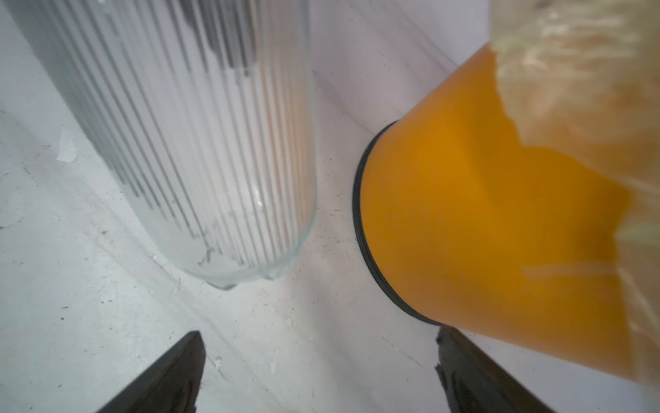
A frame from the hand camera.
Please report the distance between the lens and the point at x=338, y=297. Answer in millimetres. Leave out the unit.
247
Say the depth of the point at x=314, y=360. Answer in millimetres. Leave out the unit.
230
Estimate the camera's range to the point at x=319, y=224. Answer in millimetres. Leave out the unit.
254
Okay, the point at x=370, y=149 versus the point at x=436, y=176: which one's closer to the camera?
point at x=436, y=176
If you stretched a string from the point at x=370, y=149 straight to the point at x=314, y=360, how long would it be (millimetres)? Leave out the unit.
208
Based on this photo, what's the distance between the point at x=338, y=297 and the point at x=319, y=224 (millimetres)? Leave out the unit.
69
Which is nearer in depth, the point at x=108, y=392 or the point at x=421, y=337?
point at x=108, y=392
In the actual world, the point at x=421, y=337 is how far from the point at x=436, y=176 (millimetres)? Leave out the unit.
184
